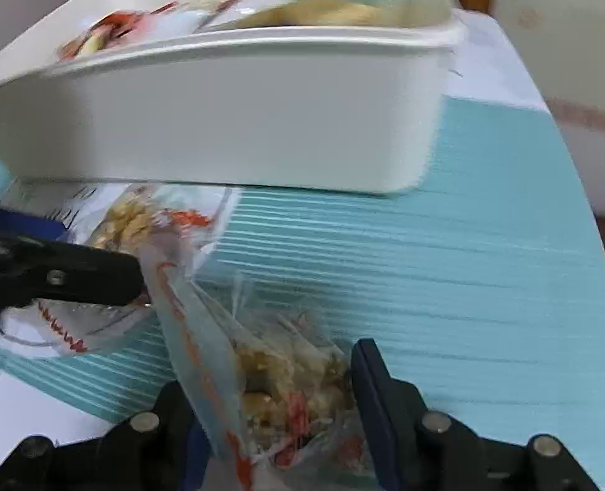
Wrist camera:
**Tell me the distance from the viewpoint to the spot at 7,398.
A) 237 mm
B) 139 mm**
B

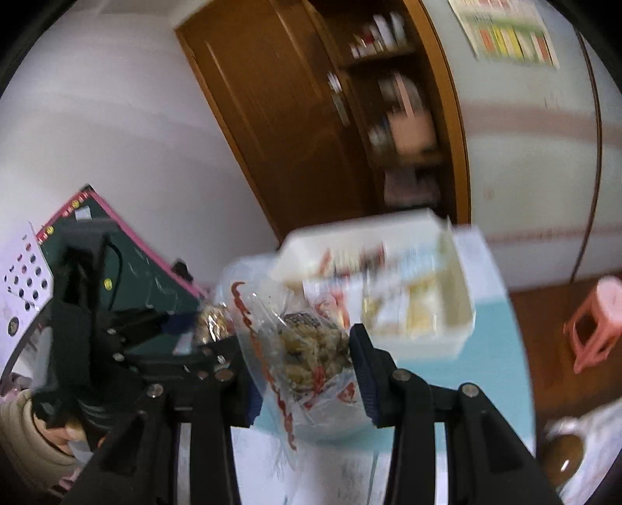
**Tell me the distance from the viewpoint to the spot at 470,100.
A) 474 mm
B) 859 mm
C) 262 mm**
A

